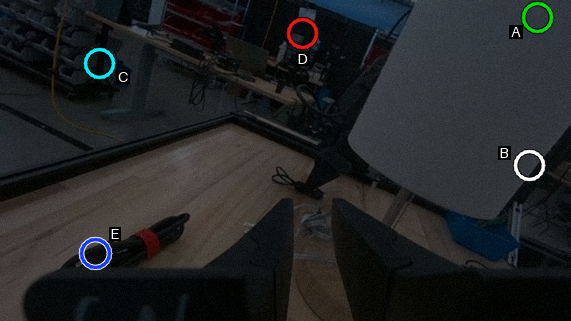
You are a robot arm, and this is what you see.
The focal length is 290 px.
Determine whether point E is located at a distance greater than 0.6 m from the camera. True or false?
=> false
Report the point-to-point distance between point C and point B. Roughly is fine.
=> 3.33 m
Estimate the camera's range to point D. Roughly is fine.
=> 4.59 m
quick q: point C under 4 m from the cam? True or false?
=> true
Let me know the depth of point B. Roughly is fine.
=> 0.23 m
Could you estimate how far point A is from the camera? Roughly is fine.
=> 0.19 m
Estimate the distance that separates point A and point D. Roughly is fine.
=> 4.82 m
